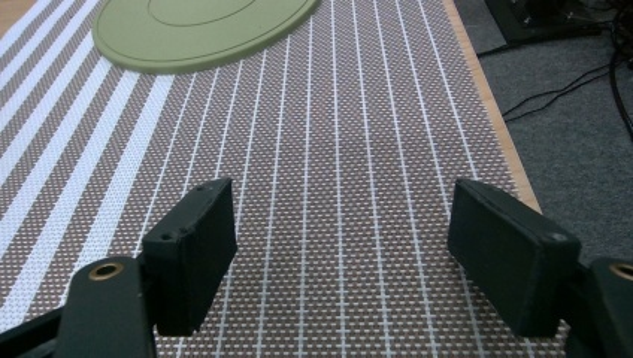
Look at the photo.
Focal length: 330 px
- Give me the direct distance from the spot at pixel 275,242 to the spot at pixel 456,67.
(A) 8.2cm
(B) 11.8cm
- B
- How far is the spot at pixel 111,173 from me, looking through this camera?
(A) 5.7cm
(B) 9.2cm
(C) 14.6cm
(D) 3.6cm
- C
- Is the spot at pixel 78,88 nearer the camera than the spot at pixel 456,67, or is it the reverse?
(A) the spot at pixel 78,88
(B) the spot at pixel 456,67
- B
- Checking: how far is the spot at pixel 472,130 from my camera right now?
(A) 13.3cm
(B) 9.3cm
- A
